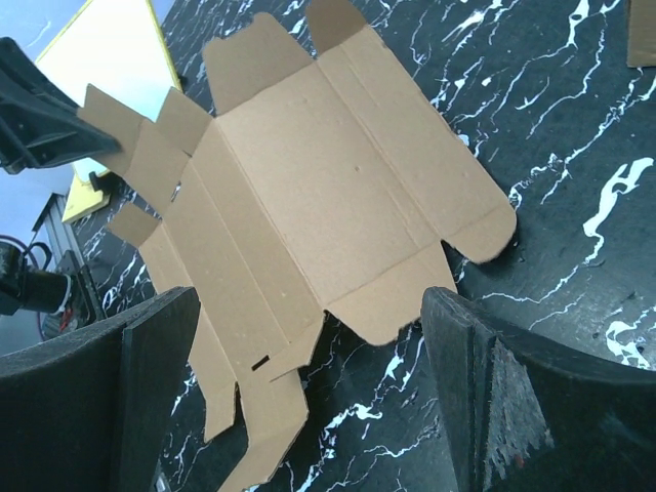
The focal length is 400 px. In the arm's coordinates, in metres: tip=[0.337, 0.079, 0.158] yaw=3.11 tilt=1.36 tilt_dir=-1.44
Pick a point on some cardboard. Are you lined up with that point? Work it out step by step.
Cardboard: pixel (309, 202)
Where the gripper would land if lowered straight down: (447, 350)
Gap right in the picture ≈ -0.064 m
Gap up in the picture ≈ 0.103 m
Picture right, in the arm's axes = (cos(yaw), sin(yaw)) = (cos(3.11), sin(3.11)) = (-1.000, 0.032)
Picture up, in the arm's axes = (-sin(yaw), cos(yaw)) = (-0.032, -1.000)
Move = gap right × picture right + gap up × picture up = -0.064 × (-1.000, 0.032) + 0.103 × (-0.032, -1.000) = (0.061, -0.105) m
Goal = tip + move = (0.337, 0.079) + (0.061, -0.105) = (0.398, -0.026) m
Length of the move = √(0.061² + (-0.105)²) = 0.121 m
Lined up (within 0.02 m)? 0.121 ≥ 0.02, so no
